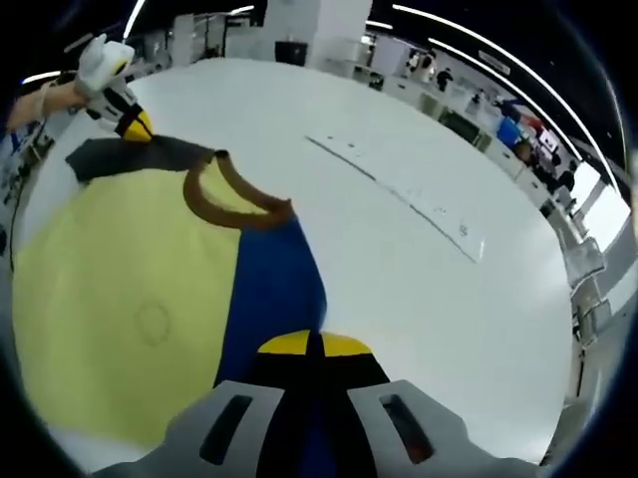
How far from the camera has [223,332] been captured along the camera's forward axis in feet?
0.384

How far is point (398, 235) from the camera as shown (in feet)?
0.654

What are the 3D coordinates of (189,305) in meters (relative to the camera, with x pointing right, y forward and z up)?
(-0.086, 0.122, -0.045)

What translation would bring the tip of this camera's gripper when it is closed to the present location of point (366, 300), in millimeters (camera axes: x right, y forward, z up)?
(28, 25, 9)

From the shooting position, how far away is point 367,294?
6.15 inches

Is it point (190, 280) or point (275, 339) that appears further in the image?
point (190, 280)

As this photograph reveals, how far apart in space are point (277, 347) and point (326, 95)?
23.01 inches

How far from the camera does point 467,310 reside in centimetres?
16.0

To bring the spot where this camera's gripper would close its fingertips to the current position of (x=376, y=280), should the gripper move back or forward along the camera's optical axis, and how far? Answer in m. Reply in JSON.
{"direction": "forward", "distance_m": 0.037}

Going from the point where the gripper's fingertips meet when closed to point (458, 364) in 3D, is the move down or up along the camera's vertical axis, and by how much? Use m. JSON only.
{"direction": "down", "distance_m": 0.052}

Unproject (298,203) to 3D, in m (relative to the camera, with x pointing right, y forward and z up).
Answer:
(-0.016, 0.200, 0.034)

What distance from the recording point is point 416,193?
9.92 inches

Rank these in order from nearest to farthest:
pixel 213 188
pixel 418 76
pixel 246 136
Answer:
pixel 213 188 < pixel 246 136 < pixel 418 76

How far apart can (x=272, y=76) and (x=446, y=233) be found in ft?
2.434

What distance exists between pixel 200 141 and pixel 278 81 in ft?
1.500

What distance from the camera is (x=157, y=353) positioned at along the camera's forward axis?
0.095 m

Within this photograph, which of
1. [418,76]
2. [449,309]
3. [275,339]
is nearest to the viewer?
[275,339]

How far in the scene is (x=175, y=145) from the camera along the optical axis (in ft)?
0.745

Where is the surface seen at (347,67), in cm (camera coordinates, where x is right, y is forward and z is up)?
(42.8, 208.9, 228.6)

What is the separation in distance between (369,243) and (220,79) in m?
0.749

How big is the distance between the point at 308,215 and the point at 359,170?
0.112 metres

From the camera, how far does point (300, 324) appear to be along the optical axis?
12.6cm

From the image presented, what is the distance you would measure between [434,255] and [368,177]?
0.406 ft

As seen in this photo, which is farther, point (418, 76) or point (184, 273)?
point (418, 76)

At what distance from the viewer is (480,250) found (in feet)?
0.709

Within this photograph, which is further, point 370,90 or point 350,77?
point 350,77

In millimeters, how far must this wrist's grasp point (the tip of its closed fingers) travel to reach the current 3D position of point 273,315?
38
